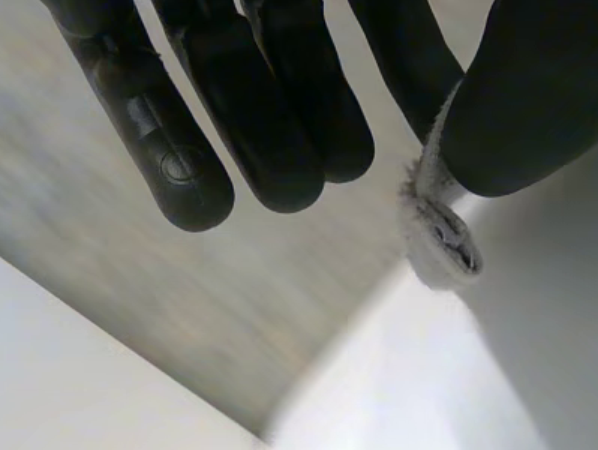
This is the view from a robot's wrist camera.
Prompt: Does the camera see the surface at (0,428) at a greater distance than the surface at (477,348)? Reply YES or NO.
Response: YES

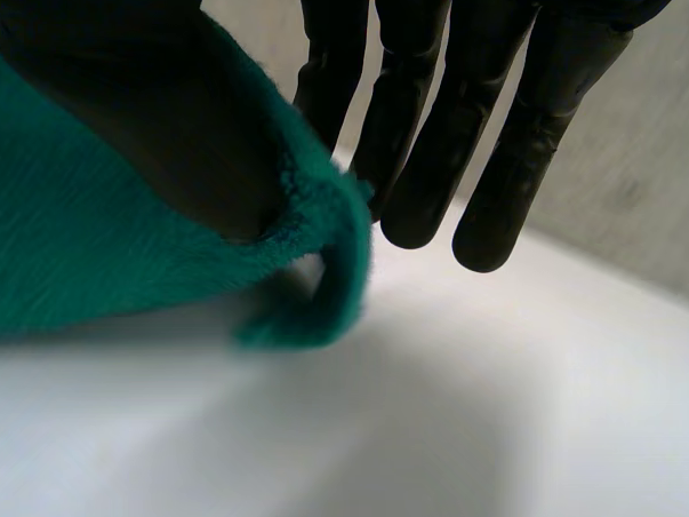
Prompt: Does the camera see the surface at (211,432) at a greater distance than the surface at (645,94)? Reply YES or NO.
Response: NO

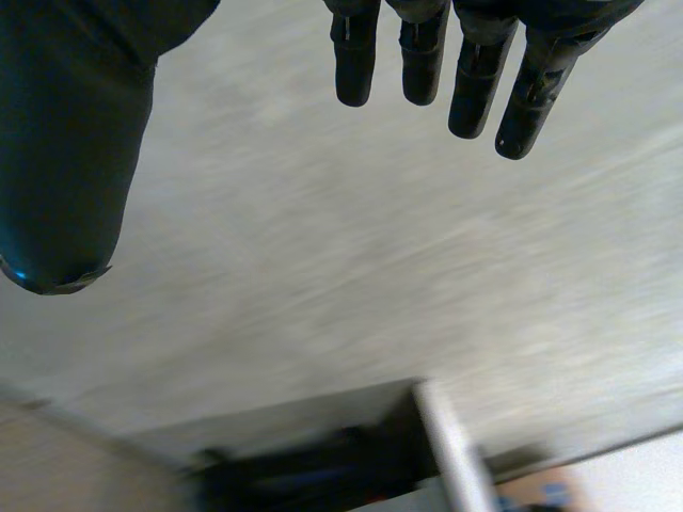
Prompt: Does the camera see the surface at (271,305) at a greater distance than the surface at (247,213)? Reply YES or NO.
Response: YES

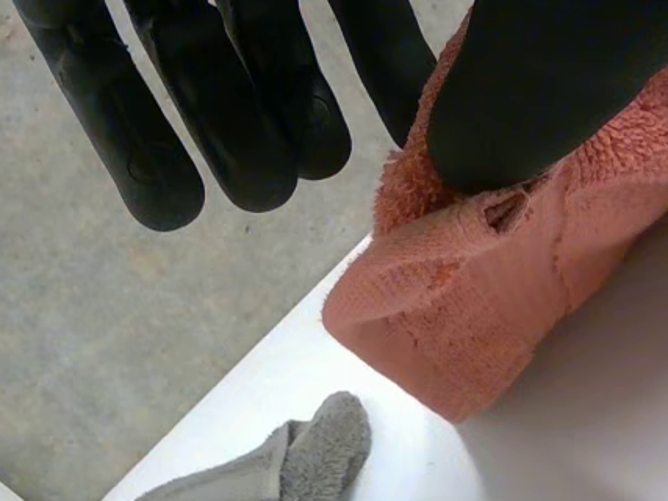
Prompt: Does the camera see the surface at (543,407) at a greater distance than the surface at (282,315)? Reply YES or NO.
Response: NO

